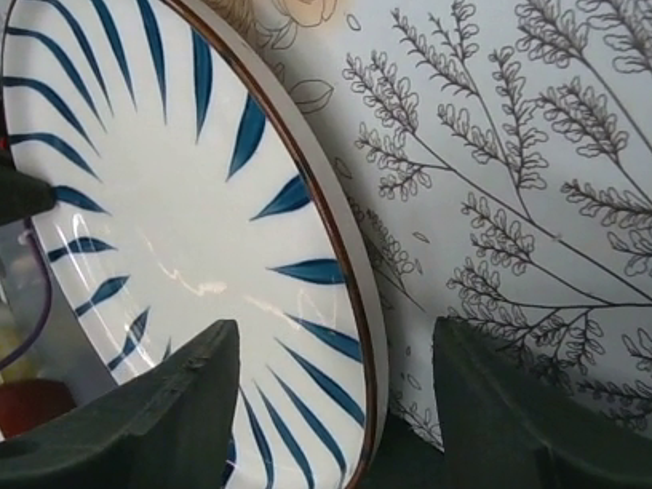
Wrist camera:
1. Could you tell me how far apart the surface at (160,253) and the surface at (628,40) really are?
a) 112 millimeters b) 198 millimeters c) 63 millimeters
b
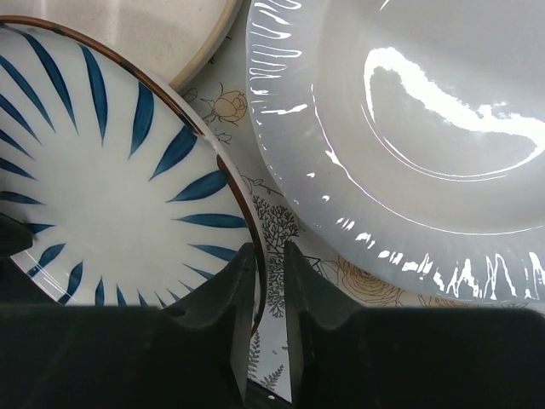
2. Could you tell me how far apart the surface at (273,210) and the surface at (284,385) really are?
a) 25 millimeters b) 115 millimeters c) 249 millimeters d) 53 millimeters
b
